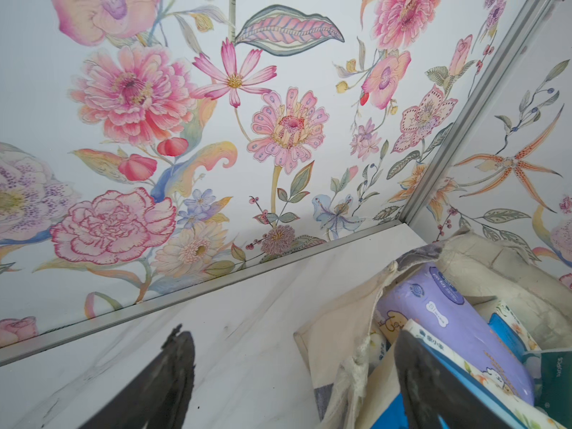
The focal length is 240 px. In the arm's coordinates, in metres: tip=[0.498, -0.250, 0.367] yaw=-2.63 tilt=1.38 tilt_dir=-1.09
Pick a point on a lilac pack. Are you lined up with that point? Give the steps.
Lilac pack: at (426, 300)
Going straight down, the gripper lands: below the picture
Offset right in the picture ≈ 0.140 m
Offset up in the picture ≈ 0.084 m
Picture right, in the arm's axes = (cos(yaw), sin(yaw)) = (cos(-2.63), sin(-2.63)) = (-0.872, -0.490)
Picture up, in the arm's axes = (-sin(yaw), cos(yaw)) = (0.490, -0.872)
Move = offset right × picture right + offset up × picture up = 0.140 × (-0.872, -0.490) + 0.084 × (0.490, -0.872) = (-0.081, -0.142) m
New position = tip + move = (0.498, -0.250) + (-0.081, -0.142) = (0.417, -0.392) m
Distance to move = √((-0.081)² + (-0.142)²) = 0.163 m
Lined up (within 0.02 m)? 0.163 ≥ 0.02, so no
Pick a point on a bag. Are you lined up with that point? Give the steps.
Bag: at (490, 271)
Going straight down, the gripper lands: below the picture
Offset right in the picture ≈ 0.261 m
Offset up in the picture ≈ 0.145 m
Picture right, in the arm's axes = (cos(yaw), sin(yaw)) = (cos(-2.63), sin(-2.63)) = (-0.872, -0.490)
Picture up, in the arm's axes = (-sin(yaw), cos(yaw)) = (0.490, -0.872)
Move = offset right × picture right + offset up × picture up = 0.261 × (-0.872, -0.490) + 0.145 × (0.490, -0.872) = (-0.157, -0.254) m
New position = tip + move = (0.498, -0.250) + (-0.157, -0.254) = (0.341, -0.504) m
Distance to move = √((-0.157)² + (-0.254)²) = 0.299 m
Lined up (within 0.02 m)? 0.299 ≥ 0.02, so no
